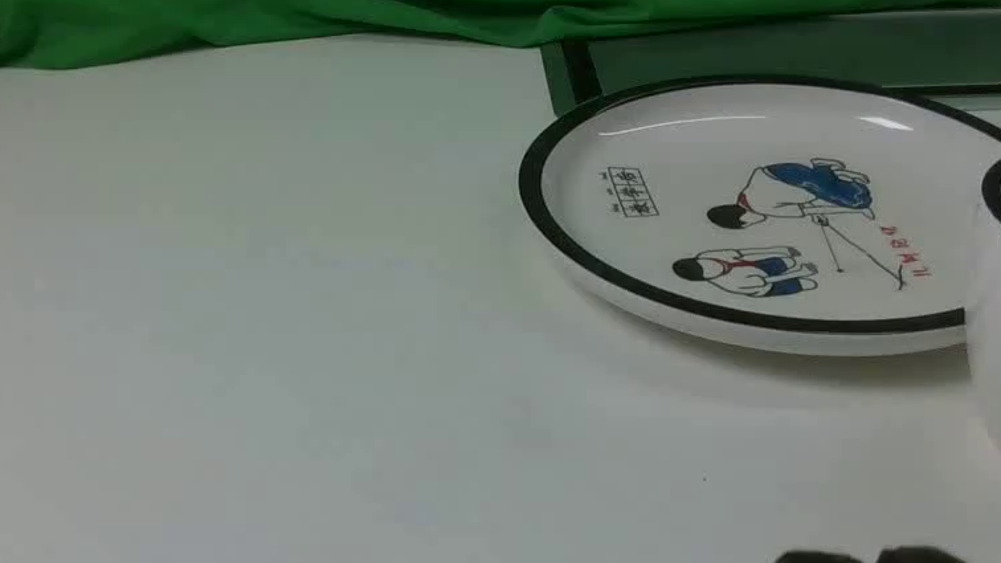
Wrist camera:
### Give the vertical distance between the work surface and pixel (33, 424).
0.000m

